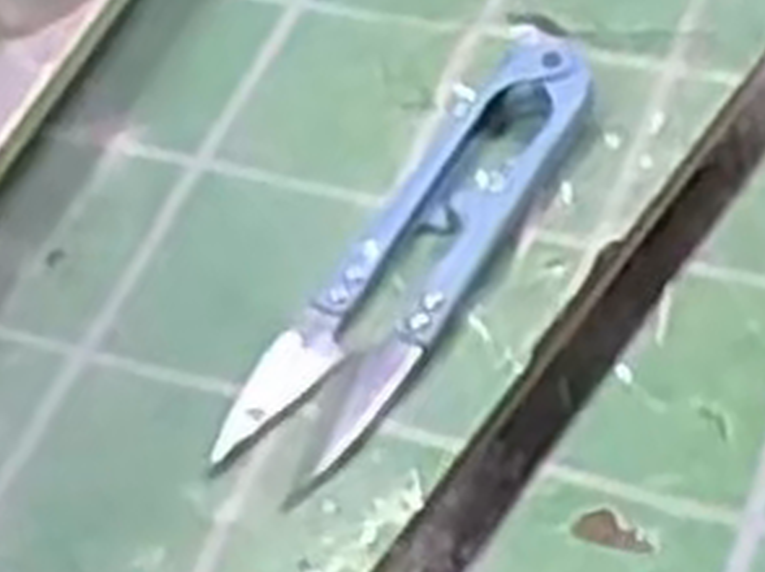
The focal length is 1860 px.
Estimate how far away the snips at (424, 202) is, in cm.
32.0
